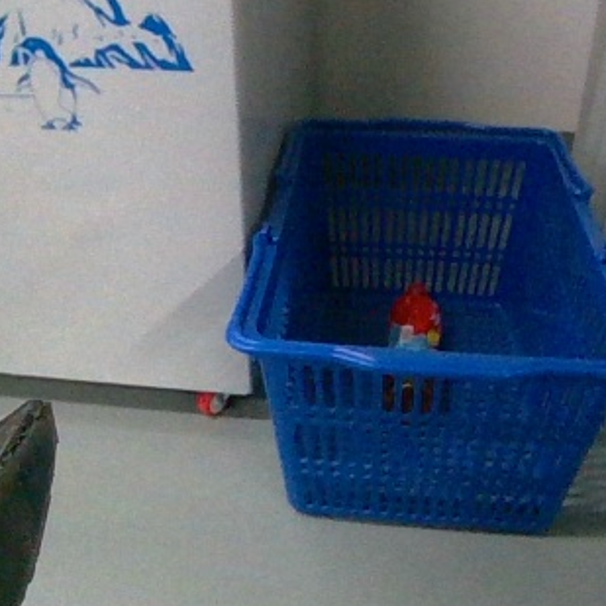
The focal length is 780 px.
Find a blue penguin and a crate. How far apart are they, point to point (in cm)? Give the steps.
Blue penguin: at (50, 79), depth ~ 68.3 cm
Crate: at (467, 434), depth ~ 70.1 cm
Difference across the image ~ 48.6 cm
Depth difference = 70.1 - 68.3 = 1.8 cm
Total distance = sqrt(difference across the image**2 + depth difference**2) = sqrt(48.6**2 + 1.8**2) = 48.6 cm
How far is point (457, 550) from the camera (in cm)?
76.5
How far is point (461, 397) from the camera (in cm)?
67.2
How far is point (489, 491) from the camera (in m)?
0.74
